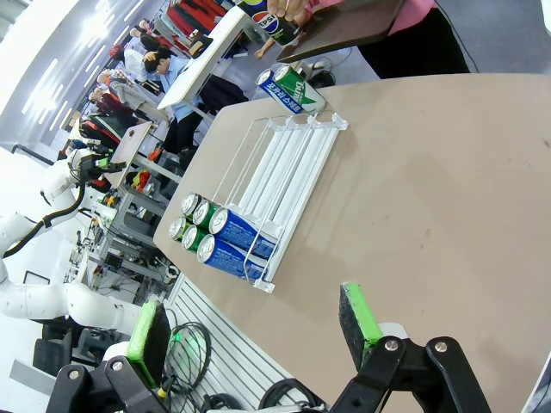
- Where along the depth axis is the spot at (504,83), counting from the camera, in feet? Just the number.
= 1.3
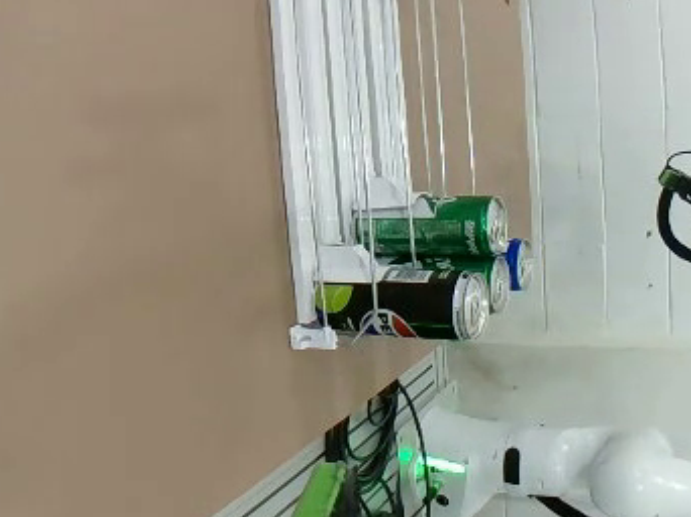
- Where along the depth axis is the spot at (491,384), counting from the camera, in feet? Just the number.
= 7.5
